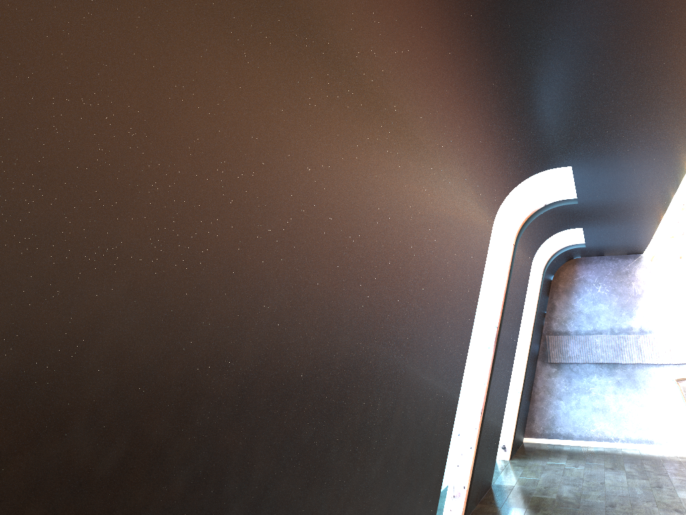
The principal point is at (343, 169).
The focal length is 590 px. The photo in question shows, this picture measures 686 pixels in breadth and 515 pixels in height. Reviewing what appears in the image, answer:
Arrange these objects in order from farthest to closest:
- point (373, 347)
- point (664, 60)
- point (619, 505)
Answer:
point (619, 505) → point (664, 60) → point (373, 347)

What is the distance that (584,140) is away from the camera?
4103mm

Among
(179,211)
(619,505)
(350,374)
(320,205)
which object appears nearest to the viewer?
(179,211)

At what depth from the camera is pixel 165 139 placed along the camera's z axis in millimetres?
1315

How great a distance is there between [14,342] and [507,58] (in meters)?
2.45

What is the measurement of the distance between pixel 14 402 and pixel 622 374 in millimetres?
10476

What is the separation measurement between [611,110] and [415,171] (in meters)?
1.50

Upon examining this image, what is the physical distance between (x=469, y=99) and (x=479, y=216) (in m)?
1.46

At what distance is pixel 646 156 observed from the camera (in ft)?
14.7

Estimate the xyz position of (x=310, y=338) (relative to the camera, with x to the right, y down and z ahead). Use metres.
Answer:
(-0.12, 0.61, 2.11)

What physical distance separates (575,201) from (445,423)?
285cm

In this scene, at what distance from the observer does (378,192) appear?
8.18ft

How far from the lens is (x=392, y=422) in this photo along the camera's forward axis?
3.13m

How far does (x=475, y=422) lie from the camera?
578 centimetres

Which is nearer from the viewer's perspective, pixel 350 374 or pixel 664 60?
pixel 350 374

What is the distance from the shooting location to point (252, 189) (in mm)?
1650

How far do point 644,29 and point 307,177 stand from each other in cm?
177

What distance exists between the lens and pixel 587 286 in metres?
10.2

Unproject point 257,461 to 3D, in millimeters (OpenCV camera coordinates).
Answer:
(-275, 942, 1894)

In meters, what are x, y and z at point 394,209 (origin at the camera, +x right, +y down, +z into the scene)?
(0.24, 0.18, 2.70)

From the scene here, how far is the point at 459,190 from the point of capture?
369 centimetres

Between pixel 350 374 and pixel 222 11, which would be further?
pixel 350 374

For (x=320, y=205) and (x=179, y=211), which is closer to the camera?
(x=179, y=211)
